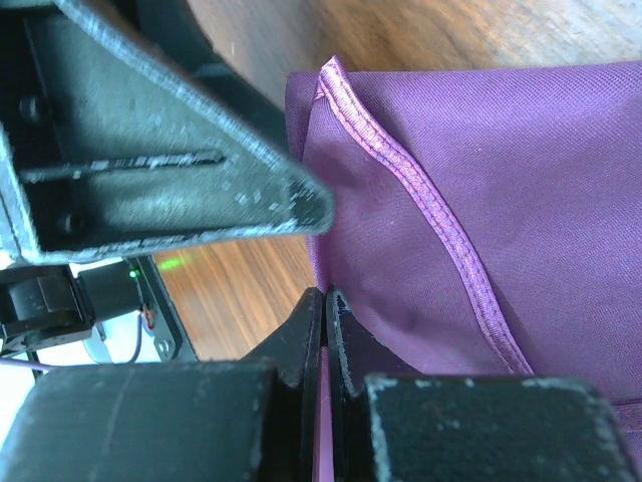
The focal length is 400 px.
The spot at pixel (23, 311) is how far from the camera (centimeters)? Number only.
36.1
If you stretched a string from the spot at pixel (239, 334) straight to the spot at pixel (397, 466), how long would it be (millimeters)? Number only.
295
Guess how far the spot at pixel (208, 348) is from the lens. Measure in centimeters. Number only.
37.7
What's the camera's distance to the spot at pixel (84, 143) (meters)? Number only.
0.106
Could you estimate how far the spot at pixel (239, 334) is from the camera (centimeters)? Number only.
30.9
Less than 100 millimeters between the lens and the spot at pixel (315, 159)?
nope
